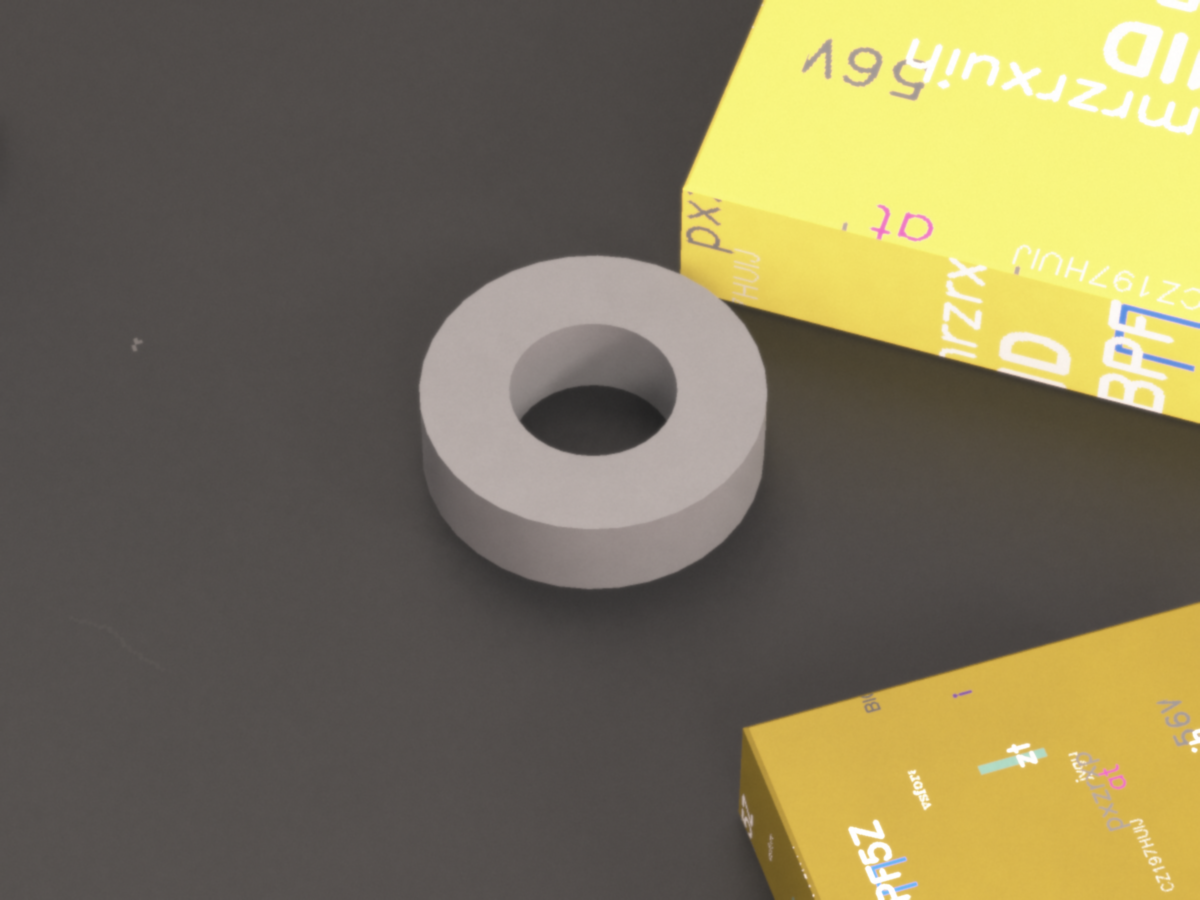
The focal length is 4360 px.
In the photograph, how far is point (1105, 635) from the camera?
782 mm

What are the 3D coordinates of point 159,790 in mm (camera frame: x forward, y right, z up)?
(796, -80, -62)

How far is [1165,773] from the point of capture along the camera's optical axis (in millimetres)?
764

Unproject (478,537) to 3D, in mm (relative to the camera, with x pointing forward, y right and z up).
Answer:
(824, -23, -17)

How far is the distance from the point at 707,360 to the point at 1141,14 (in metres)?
0.118

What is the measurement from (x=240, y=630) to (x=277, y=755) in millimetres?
29

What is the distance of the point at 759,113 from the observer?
85.5 centimetres

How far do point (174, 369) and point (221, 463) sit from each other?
0.083ft

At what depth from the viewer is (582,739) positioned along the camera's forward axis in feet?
2.635

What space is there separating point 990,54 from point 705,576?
0.405 ft

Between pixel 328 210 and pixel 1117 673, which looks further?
pixel 328 210

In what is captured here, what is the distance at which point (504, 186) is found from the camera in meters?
0.885

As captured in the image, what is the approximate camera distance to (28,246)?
2.870ft

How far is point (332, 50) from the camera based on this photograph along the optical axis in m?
0.907

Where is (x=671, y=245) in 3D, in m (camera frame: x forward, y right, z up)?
(0.875, 0.014, 0.041)

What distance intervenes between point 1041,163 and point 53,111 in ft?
0.671

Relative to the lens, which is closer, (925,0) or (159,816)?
(159,816)

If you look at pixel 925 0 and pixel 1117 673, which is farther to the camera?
pixel 925 0

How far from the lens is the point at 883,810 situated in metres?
0.760

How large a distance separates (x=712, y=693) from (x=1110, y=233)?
0.119 metres

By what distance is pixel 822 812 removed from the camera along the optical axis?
2.491 ft
